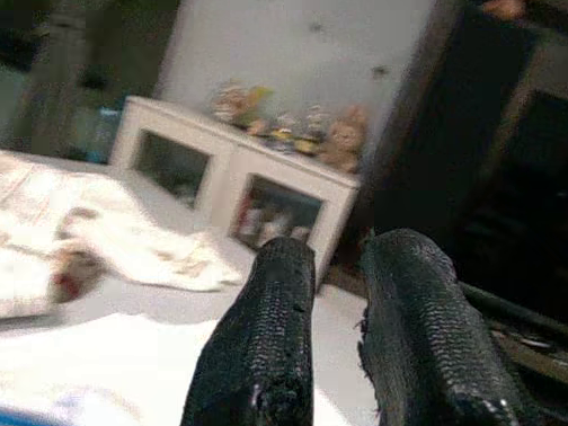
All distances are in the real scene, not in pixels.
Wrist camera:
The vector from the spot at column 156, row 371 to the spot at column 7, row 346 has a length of 5.8 inches.
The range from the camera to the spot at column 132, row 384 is 18.7 inches.
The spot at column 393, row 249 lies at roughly 3.3 inches from the camera.
